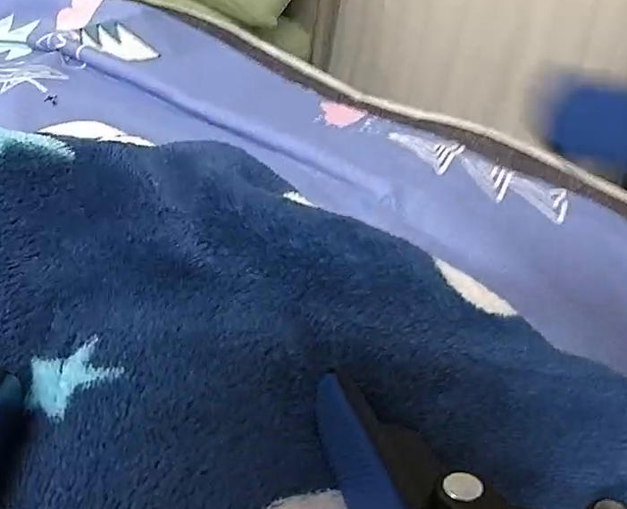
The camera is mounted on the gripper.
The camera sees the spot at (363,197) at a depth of 14.5 inches.
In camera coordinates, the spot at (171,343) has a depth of 4.3 inches.
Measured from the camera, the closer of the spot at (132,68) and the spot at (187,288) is the spot at (187,288).
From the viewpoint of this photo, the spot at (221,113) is 16.5 inches away.
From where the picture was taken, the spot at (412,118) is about 25.3 inches away.
